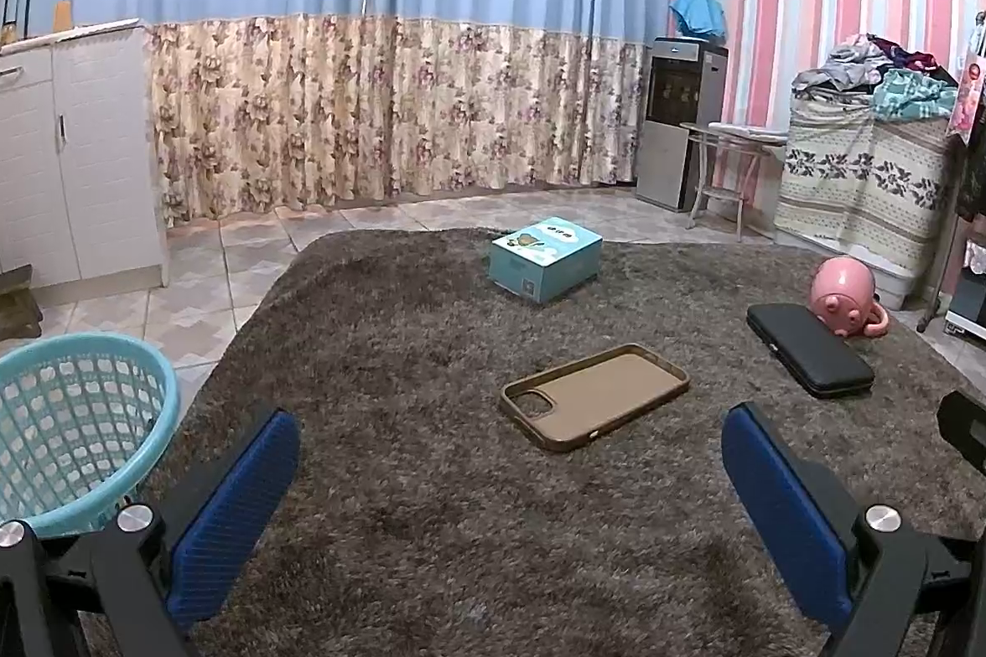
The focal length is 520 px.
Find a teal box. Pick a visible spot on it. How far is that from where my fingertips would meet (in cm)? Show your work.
Where the fingertips would meet: pixel (505, 403), depth ≈ 13.1 cm
Teal box: pixel (546, 260), depth ≈ 50.9 cm
Ahead = object depth − fingertip depth = 50.9 − 13.1 = 37.8 cm
Right of the fingertips ≈ 4.0 cm
Down from the fingertips ≈ -4.2 cm
Distance = √(ahead² + right² + down²) = √(37.8² + 4.0² + (-4.2)²) = 38.2 cm
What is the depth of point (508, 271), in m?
0.530
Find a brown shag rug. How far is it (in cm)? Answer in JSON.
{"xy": [466, 571], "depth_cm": 23.3}
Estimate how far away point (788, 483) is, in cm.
7.5
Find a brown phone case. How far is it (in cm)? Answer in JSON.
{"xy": [595, 394], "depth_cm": 38.6}
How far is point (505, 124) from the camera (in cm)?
278.3
